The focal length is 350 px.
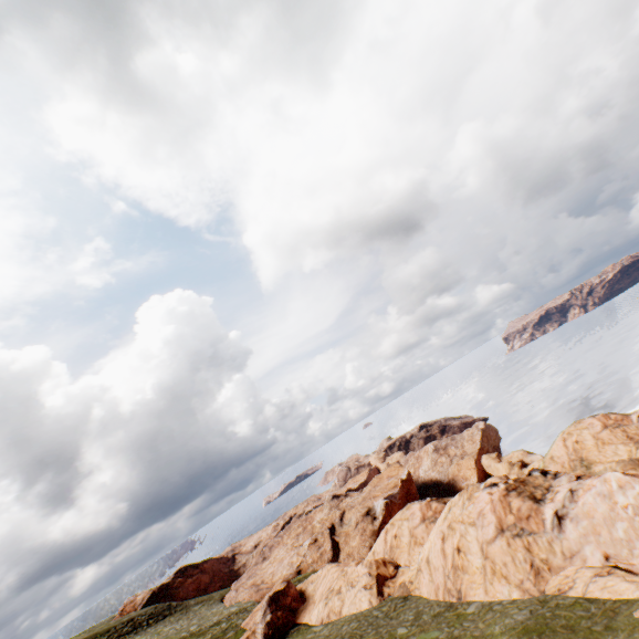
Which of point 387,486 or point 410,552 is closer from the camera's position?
point 410,552

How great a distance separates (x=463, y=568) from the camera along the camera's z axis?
25.3 meters

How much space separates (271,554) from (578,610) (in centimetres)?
6787

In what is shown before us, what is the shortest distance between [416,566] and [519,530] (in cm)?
1102

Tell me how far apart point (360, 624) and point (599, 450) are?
34.0 meters

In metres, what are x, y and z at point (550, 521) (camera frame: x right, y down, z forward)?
(15.04, 13.11, 23.09)

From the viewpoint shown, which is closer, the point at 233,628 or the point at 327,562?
the point at 233,628

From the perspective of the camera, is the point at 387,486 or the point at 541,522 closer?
the point at 541,522

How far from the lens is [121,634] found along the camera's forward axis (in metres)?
55.6

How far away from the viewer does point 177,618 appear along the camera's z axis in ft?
182

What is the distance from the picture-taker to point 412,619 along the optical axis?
78.8 ft

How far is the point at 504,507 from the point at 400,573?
13440mm

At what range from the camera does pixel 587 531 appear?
21376 mm

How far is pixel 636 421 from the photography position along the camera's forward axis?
41.5 metres

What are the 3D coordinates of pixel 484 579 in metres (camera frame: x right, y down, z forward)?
(11.06, 17.30, 23.83)

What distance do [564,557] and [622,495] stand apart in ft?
16.8

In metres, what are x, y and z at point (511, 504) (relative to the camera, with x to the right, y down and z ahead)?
(13.58, 13.04, 25.04)

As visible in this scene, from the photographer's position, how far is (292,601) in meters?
40.0

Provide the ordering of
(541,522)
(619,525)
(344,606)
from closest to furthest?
(619,525) → (541,522) → (344,606)

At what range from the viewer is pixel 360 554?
1999 inches

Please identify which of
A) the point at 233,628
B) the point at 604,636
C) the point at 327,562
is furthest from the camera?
the point at 327,562

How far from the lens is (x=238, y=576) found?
261 feet

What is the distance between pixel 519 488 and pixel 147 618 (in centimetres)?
6380
